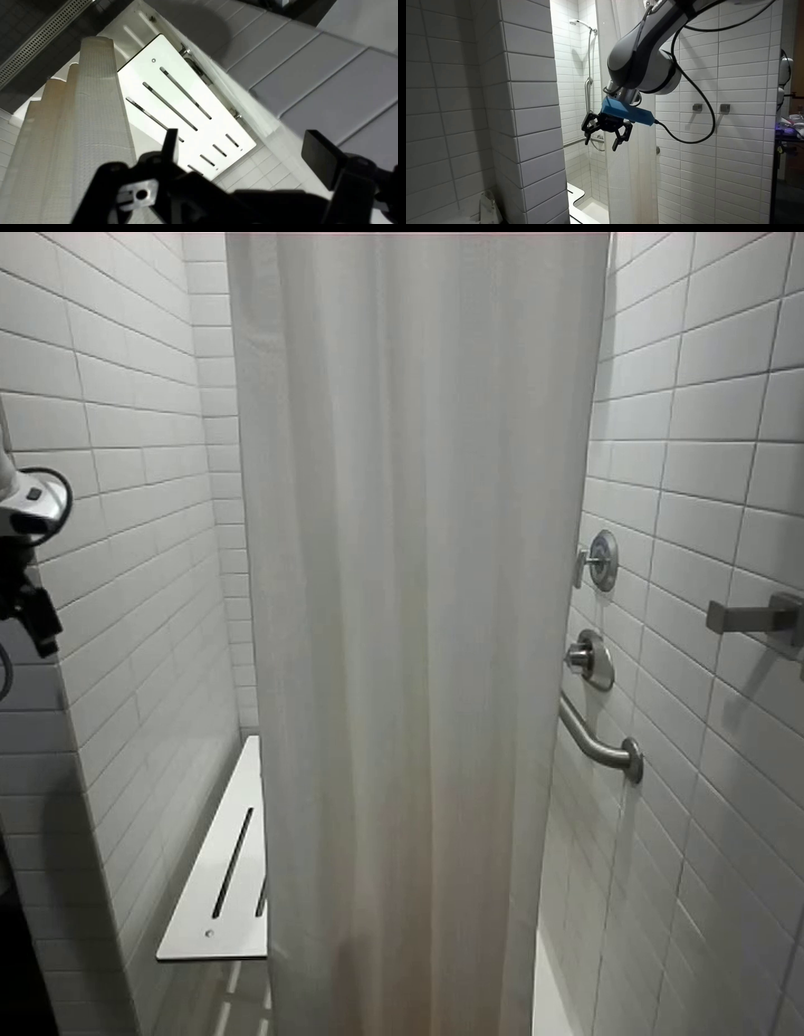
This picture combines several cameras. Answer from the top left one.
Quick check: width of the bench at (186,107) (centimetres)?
Around 34.5 centimetres
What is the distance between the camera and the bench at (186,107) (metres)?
Around 1.026 metres
